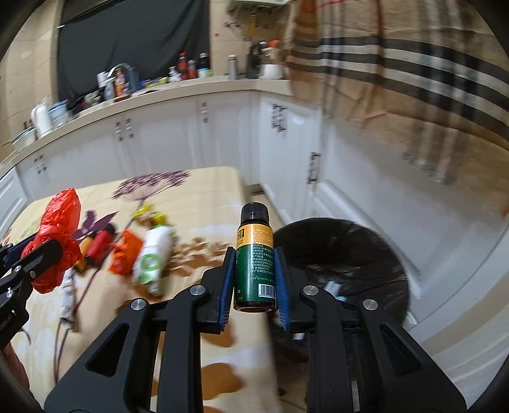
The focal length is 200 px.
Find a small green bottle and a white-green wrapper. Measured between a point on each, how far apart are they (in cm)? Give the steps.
Small green bottle: pixel (254, 264), depth ~ 10.1 cm
White-green wrapper: pixel (153, 257), depth ~ 17.6 cm
Difference across the image ~ 10.7 cm
Depth difference = 17.6 - 10.1 = 7.5 cm
Total distance = sqrt(difference across the image**2 + depth difference**2) = sqrt(10.7**2 + 7.5**2) = 13.1 cm
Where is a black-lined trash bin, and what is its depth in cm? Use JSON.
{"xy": [344, 254], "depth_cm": 37.6}
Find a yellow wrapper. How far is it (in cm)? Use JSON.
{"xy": [149, 214], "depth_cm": 24.3}
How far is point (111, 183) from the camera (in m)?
0.364
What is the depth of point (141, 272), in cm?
16.2
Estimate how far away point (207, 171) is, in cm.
38.1
